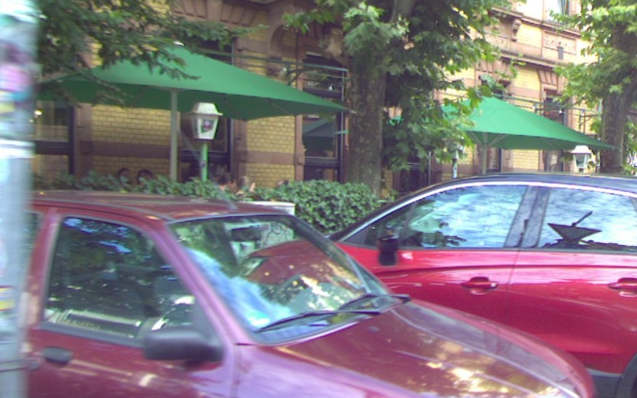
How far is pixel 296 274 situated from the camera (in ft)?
12.0

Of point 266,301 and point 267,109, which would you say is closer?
point 266,301

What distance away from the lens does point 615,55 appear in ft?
46.2

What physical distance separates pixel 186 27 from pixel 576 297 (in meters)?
3.97

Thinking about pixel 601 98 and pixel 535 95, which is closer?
pixel 601 98

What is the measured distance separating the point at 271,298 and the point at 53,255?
1386 millimetres

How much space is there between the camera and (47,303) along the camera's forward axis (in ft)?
10.0

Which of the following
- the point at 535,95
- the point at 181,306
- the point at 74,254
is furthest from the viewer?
the point at 535,95

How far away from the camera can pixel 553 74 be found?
1764 centimetres

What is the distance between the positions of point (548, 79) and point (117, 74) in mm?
12173

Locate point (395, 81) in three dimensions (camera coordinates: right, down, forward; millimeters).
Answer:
(1150, -1654, 10689)

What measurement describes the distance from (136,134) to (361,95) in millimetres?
3650

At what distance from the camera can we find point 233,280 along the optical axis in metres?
4.36

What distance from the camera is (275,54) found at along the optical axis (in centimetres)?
1297

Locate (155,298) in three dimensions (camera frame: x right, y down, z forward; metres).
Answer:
(-0.80, 0.48, 3.78)

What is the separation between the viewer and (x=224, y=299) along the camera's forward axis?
422 centimetres

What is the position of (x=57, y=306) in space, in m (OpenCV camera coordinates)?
(-1.08, 0.44, 3.22)

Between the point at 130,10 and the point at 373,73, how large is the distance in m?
5.60

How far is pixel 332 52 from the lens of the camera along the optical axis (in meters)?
9.70

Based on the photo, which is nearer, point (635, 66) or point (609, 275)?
point (609, 275)

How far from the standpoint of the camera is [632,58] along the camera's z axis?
12.9 metres

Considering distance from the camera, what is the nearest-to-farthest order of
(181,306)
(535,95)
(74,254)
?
(74,254) < (181,306) < (535,95)

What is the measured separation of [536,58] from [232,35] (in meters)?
11.8
